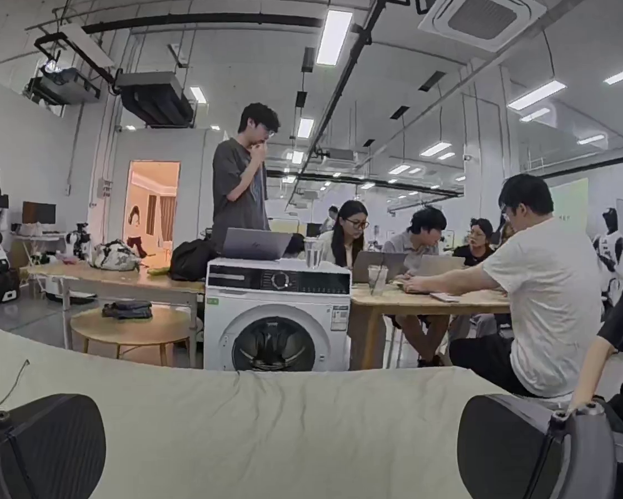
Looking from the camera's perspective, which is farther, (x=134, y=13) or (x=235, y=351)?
(x=134, y=13)

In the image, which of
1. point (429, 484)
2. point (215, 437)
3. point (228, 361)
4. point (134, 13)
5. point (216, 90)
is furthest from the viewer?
point (216, 90)

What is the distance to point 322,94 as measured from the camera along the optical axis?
25.068ft

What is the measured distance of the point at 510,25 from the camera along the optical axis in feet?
7.479

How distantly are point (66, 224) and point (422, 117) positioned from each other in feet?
26.709

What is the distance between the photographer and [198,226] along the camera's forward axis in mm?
5850

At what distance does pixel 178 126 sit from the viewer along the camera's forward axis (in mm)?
5718

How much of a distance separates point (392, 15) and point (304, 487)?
639.5 centimetres

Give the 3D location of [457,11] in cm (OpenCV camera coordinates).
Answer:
(149.5, -228.2, 231.5)

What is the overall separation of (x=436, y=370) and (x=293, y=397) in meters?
0.509

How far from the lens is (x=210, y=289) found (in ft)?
3.920

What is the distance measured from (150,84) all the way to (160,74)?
23.9 cm

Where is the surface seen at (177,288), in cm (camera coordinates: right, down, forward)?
(-55.9, 16.8, 123.3)

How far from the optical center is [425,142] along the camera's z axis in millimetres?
7885

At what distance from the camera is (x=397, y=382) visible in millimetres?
849

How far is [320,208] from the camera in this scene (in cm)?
809.1

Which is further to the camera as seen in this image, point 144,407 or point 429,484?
point 144,407

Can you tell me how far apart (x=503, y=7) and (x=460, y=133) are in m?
4.940

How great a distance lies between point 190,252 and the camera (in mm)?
1423

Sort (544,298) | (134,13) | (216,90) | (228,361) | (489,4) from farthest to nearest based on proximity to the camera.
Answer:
(216,90), (134,13), (489,4), (228,361), (544,298)

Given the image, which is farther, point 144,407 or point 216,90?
point 216,90

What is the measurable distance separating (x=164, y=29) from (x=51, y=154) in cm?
328.2

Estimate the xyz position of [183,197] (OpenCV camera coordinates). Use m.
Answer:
(-2.515, -1.037, 5.840)
